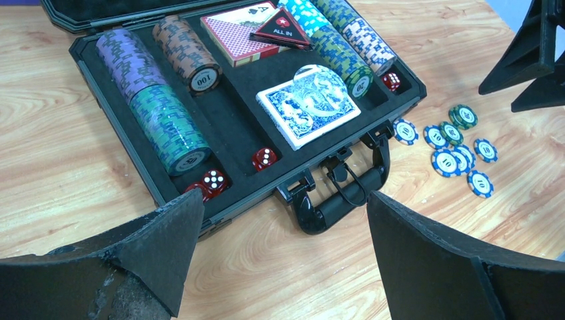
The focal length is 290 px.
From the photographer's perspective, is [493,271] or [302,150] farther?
[302,150]

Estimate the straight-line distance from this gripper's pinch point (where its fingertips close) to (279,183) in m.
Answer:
0.098

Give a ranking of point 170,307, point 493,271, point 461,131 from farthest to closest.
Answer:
point 461,131 > point 170,307 > point 493,271

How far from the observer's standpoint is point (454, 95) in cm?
45.5

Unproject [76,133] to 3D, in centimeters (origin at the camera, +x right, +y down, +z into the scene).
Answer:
(-20.0, -2.8, 26.9)

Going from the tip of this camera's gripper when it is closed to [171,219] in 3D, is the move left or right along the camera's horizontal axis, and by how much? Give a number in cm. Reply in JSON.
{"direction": "left", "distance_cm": 4.2}

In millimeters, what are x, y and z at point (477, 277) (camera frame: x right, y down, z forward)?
(44, 26, 66)

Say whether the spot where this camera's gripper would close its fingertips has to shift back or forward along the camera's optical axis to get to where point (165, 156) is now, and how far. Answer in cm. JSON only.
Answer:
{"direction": "forward", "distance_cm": 7.3}

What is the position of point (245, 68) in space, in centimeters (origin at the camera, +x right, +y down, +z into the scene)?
(-4.3, -9.5, 29.0)

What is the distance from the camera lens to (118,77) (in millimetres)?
239

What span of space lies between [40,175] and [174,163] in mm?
128

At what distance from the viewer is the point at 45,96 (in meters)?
0.276

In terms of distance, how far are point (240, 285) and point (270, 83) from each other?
0.193 metres

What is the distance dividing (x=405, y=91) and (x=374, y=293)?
0.230m

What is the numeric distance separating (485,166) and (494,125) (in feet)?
0.303

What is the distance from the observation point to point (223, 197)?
9.00 inches

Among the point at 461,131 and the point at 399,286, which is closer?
the point at 399,286

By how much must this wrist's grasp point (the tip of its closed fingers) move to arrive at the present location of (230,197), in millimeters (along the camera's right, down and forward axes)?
(-44, 10, 81)

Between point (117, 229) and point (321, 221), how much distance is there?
0.206 m

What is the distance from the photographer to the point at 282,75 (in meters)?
0.299

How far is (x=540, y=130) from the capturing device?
1.567 feet

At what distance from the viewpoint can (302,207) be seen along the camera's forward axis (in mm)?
262

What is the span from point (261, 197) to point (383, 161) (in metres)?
0.150

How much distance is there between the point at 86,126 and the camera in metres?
0.275

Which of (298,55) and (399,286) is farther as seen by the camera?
(298,55)

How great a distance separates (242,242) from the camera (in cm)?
26.8

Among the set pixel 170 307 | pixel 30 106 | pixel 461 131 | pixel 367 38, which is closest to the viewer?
pixel 170 307
